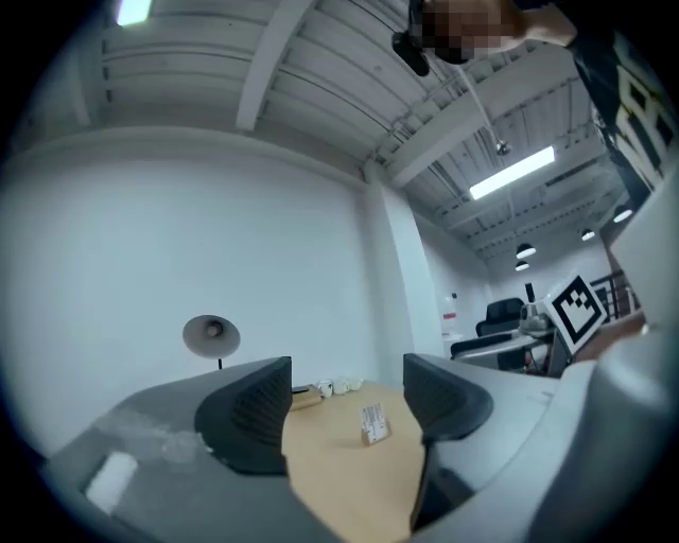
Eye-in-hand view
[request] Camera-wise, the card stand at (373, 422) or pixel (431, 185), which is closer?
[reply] The card stand at (373, 422).
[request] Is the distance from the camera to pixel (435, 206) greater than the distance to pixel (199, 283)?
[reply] Yep.
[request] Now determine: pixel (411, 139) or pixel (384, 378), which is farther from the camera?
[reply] Pixel (411, 139).
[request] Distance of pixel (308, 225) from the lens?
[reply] 113cm.
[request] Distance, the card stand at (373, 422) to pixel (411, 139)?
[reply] 232cm.
